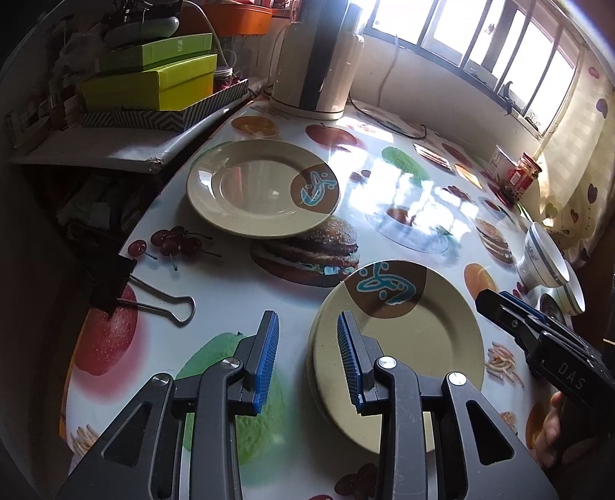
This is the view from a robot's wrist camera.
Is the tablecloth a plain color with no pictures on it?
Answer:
No, it has food pictures.
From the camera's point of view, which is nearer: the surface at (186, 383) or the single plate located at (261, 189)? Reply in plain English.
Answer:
The surface at (186, 383) is nearer the lens.
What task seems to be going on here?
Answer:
Plates seem to be getting picked up or stacked on a table.
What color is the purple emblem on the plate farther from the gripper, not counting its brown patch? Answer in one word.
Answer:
Blue
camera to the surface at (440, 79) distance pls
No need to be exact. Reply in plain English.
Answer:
0.43 metres or so.
